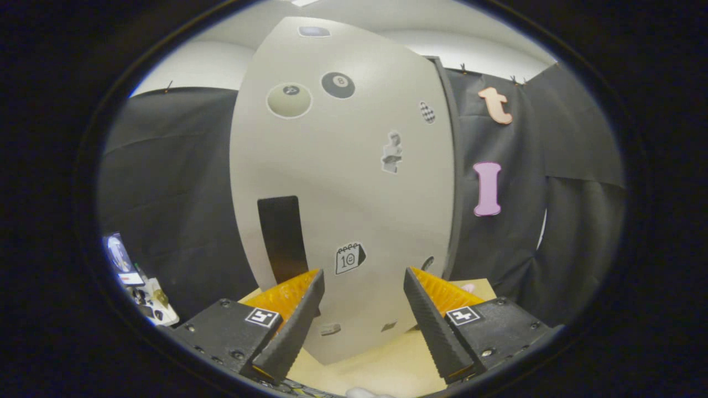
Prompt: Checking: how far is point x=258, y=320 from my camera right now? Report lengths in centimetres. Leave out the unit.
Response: 6.2

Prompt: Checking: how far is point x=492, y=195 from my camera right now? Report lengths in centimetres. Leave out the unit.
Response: 74.2

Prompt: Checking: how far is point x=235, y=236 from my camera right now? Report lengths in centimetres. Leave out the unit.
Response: 87.5

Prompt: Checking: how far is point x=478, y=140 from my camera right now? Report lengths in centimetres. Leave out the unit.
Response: 71.1

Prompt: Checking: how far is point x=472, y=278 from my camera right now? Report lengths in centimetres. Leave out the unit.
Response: 86.8

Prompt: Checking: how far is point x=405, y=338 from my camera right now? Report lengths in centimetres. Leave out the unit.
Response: 42.9

